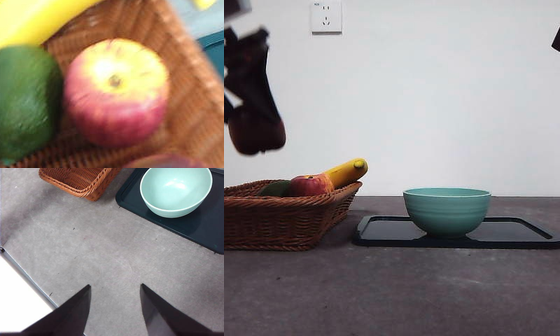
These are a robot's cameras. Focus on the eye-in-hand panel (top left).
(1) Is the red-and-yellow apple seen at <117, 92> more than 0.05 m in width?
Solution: yes
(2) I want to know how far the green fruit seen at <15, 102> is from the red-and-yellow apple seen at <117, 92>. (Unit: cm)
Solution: 6.4
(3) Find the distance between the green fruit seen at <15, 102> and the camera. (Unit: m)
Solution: 0.242
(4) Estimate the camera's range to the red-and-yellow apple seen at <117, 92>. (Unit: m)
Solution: 0.239
